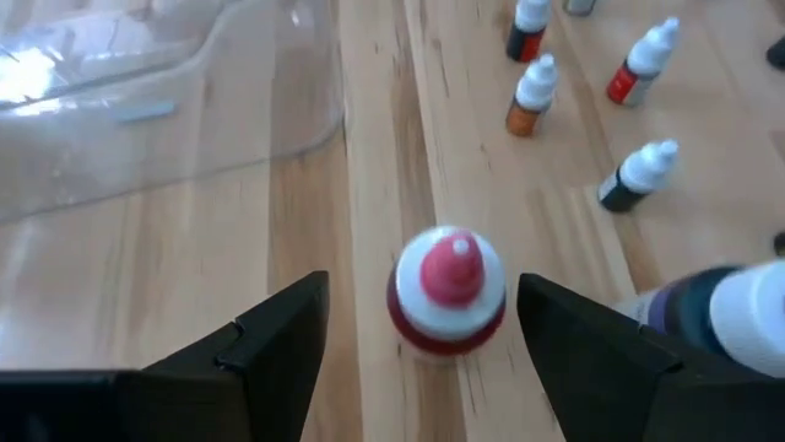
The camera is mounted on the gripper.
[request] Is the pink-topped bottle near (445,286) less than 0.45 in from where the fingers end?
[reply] no
